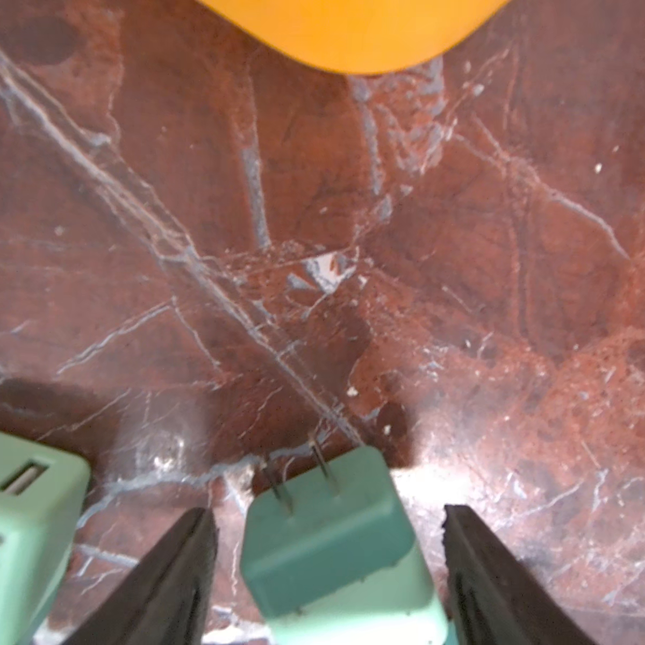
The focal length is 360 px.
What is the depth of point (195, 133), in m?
0.086
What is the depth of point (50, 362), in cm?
9.3
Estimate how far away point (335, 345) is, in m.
0.100
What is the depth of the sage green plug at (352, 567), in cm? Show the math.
Physical size ≈ 4.0 cm
Edges: (258, 608), (418, 540)
Size in the image = √((418 - 258)² + (608 - 540)²) = 174 px
Distance from the camera = focal length × physical size / size in the image = 360 × 4.0 / 174 = 8.3 cm
